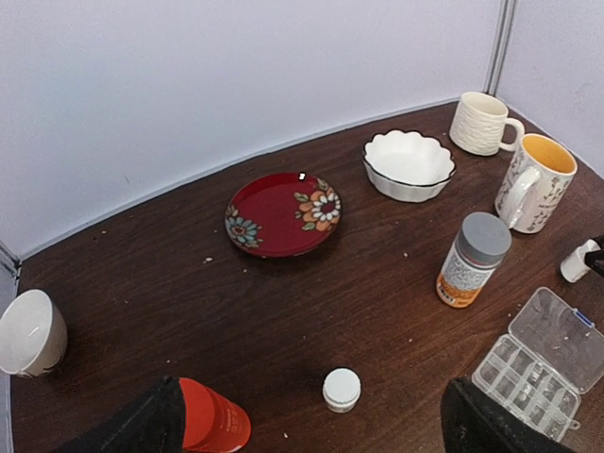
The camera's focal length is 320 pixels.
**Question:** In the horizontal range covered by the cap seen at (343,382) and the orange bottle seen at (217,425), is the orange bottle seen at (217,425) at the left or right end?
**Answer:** Left

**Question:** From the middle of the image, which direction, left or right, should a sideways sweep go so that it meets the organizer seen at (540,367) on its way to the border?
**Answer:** Right

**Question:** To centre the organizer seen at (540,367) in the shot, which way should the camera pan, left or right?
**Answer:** Right

